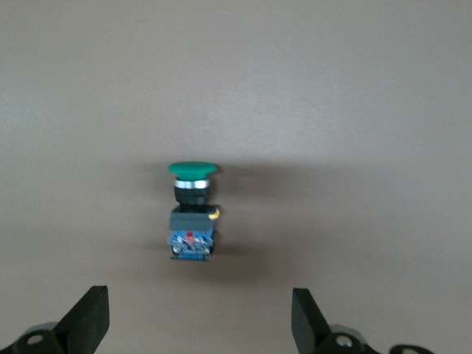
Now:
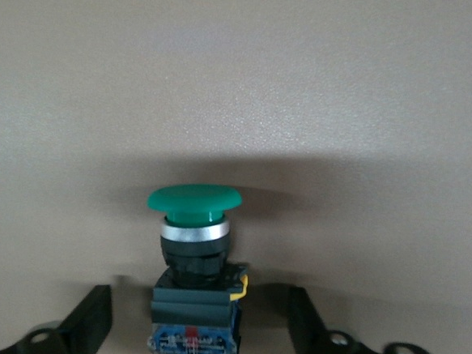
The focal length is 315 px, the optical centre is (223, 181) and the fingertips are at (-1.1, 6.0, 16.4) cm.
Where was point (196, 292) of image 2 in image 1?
[192, 213]
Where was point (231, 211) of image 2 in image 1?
[211, 175]
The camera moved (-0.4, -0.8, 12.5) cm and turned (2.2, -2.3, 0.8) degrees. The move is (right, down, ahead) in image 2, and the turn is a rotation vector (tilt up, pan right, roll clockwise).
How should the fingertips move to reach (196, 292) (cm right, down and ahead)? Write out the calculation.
Match in image 1: (192, 213)
Lens distortion: small
Corrected for the turn = (192, 213) rotated by (-2.2, 2.3, -0.8) degrees = (205, 225)
Disparity in y = 225 - 292 = -67 px
Pixels from centre = 225 - 181 = 44 px
Depth = (focal length * move down - pixels from centre * move ahead) / disparity = (315 * (-0.8) - 44 * 12.5) / (-67) = (-252 - 550) / (-67) = -802 / (-67) = 12.0 cm
Right of the camera = (x - centre x) * depth / focal length = (196 - 223) * 12.0 / 315 = -1.0 cm
Down from the camera = (y - centre y) * depth / focal length = (292 - 181) * 12.0 / 315 = 4.2 cm
From the fingertips = (right, down, depth) - fingertips = (-1.0, 4.2, 12.0) - (-1.1, 6.0, 16.4) = (0.1, -1.8, -4.4) cm
Would closing now pinch that exact spot? no
